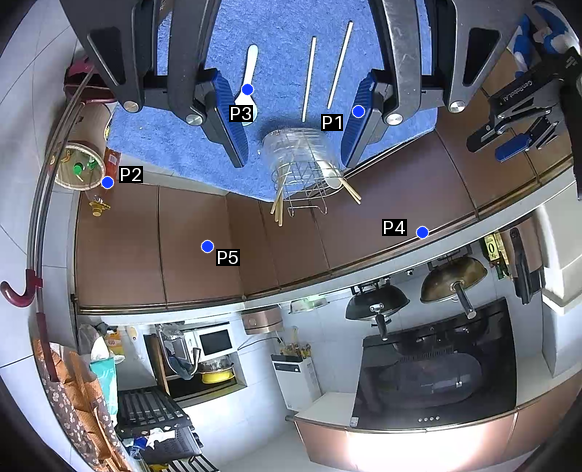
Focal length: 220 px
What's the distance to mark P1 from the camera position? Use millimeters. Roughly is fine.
86 millimetres

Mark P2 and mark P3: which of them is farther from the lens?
mark P2

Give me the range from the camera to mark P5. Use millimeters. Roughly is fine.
1160 millimetres

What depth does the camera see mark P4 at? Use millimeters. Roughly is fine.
607 millimetres

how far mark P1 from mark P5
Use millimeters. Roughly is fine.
1202 millimetres

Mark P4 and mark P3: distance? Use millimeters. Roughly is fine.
608 millimetres

